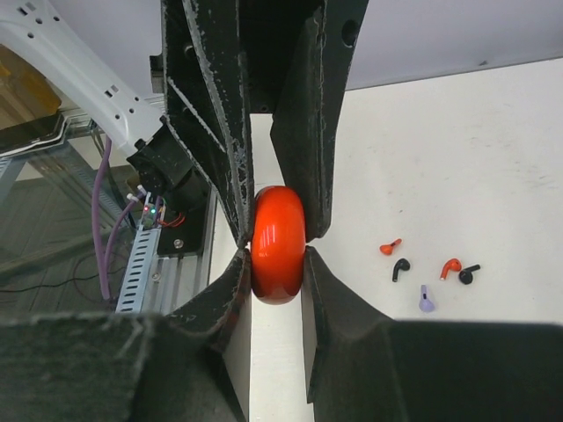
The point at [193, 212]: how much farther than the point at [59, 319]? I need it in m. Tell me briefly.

I'd say 0.497 meters.

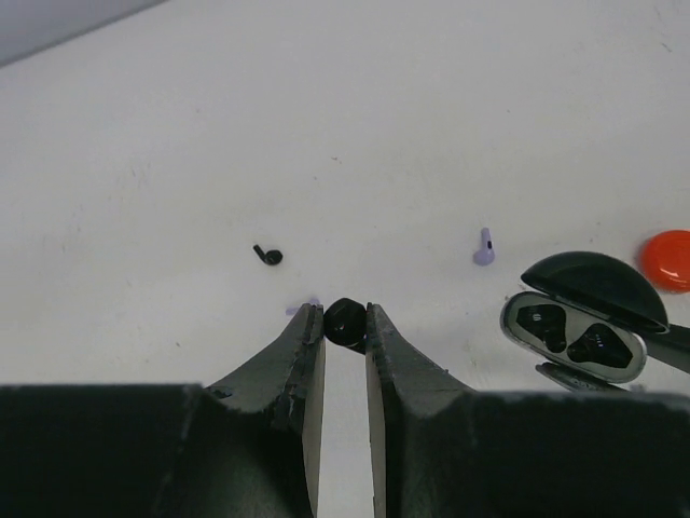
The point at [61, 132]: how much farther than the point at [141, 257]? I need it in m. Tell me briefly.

I'd say 0.067 meters.

